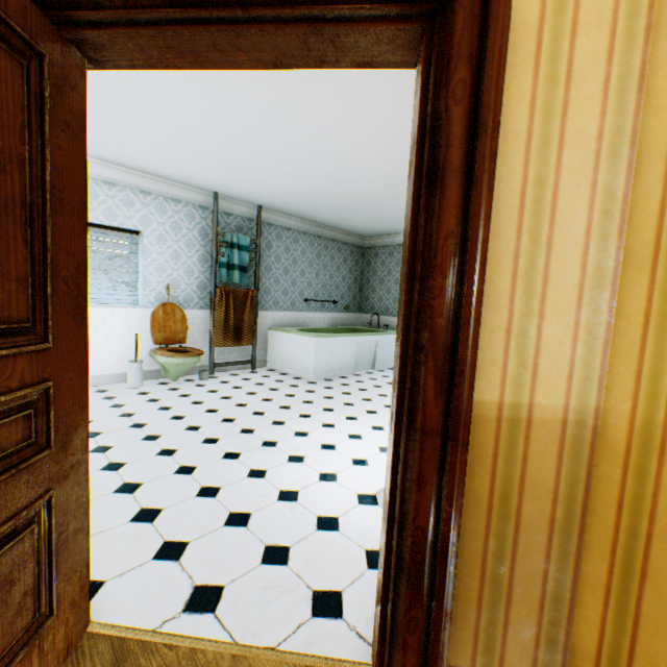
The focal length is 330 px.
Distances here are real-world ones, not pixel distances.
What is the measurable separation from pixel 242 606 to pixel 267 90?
11.8 feet

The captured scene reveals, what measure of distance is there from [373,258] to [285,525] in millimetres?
7510

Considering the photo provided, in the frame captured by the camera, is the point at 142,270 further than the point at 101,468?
Yes

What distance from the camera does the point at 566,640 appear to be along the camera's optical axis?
115 centimetres

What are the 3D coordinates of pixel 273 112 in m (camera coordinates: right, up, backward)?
(-0.57, 2.11, -3.18)

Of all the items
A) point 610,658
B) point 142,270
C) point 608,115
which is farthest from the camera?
point 142,270

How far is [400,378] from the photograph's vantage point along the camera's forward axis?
1.08 m

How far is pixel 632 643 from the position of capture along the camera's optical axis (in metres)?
1.04

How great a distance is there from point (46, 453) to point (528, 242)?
1719mm

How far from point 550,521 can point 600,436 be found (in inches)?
13.1

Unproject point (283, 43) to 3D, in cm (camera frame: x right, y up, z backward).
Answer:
(-16, 94, -108)

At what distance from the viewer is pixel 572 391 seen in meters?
1.08

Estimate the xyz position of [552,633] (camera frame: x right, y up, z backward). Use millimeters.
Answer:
(759, -1036, -1153)

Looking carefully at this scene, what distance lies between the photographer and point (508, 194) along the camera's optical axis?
3.44 feet

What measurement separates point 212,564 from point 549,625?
1545 millimetres

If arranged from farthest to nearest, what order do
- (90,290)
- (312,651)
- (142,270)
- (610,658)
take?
(142,270), (90,290), (312,651), (610,658)

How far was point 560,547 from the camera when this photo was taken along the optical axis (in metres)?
1.13

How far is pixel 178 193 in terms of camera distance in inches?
214

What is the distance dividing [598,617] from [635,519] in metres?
0.37

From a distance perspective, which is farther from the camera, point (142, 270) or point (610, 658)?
point (142, 270)

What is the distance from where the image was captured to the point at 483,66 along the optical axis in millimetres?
896

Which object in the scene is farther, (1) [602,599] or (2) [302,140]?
(2) [302,140]

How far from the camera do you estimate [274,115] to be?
3.24 m
